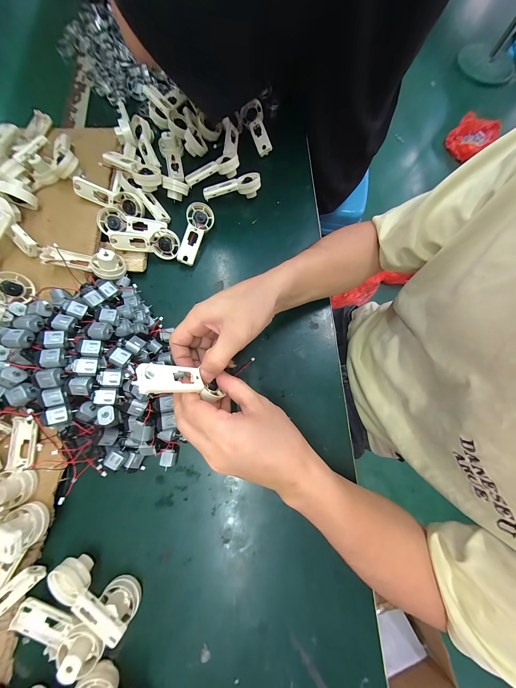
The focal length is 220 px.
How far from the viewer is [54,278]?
305 mm

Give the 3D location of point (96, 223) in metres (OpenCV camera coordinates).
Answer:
(-0.235, -0.175, 0.322)

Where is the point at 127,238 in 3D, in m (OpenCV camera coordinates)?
(-0.184, -0.148, 0.312)

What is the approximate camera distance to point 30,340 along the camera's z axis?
231mm

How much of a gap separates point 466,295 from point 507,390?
0.095 meters

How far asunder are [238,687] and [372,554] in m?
0.212

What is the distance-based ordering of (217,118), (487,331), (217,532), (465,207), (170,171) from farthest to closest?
1. (170,171)
2. (217,118)
3. (217,532)
4. (465,207)
5. (487,331)

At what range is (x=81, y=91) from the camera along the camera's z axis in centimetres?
40.7

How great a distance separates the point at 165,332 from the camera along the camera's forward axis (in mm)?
301

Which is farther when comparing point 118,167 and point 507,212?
point 118,167

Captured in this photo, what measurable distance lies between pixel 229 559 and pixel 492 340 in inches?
13.88

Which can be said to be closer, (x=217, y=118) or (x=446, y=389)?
(x=446, y=389)

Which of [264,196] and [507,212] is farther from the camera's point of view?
[264,196]

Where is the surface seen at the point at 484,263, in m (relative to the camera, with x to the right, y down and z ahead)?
(0.212, -0.075, 0.208)

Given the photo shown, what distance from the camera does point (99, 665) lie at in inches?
8.57

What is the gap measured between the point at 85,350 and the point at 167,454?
0.149 m

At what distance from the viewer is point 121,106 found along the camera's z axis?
0.375 m

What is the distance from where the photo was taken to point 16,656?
0.228 meters

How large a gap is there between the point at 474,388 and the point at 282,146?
0.462 metres

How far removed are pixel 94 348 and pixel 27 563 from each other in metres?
0.245

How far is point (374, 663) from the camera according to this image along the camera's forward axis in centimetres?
23.8

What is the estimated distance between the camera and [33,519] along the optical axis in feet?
0.768

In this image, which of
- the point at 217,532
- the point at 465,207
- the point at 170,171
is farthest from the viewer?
the point at 170,171
